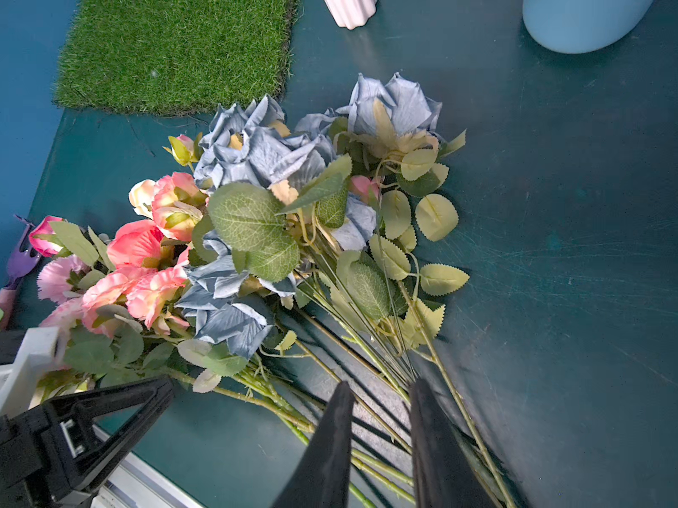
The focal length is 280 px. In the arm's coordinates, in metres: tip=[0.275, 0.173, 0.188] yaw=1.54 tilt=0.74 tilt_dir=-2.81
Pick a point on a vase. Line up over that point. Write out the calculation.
Vase: pixel (568, 25)
Going straight down, the gripper lands at: (433, 344)
Gap right in the picture: about 0.122 m
Gap up in the picture: about 0.243 m
Picture right, in the arm's axes = (cos(yaw), sin(yaw)) = (cos(1.54), sin(1.54)) = (0.031, 1.000)
Picture up, in the arm's axes = (-sin(yaw), cos(yaw)) = (-1.000, 0.031)
Move = gap right * picture right + gap up * picture up = 0.122 * (0.031, 1.000) + 0.243 * (-1.000, 0.031) = (-0.239, 0.130) m
Target = tip + move = (0.275, 0.173) + (-0.239, 0.130) = (0.036, 0.303) m
Distance to move = sqrt((-0.239)^2 + 0.130^2) = 0.272 m
Lined up already (within 0.02 m)? 0.272 >= 0.02, so no
